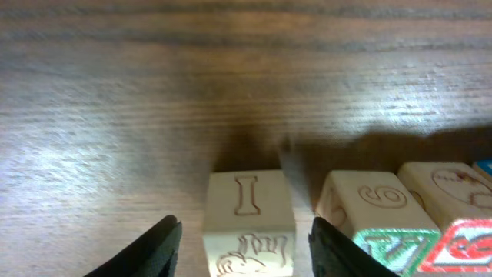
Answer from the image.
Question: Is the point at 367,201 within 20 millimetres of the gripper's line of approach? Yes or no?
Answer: no

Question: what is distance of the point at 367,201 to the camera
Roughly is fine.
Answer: 91 millimetres

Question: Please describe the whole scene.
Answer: Small pale blocks with coloured markings sit on a brown wood-grain surface. One block is between the tips of two dark gripper fingers at the bottom, and others are grouped to its right. The left side and top of the surface are empty.

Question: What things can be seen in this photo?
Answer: Small marked blocks, dark gripper fingers, a wooden surface

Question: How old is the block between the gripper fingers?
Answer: Can't tell from the photo

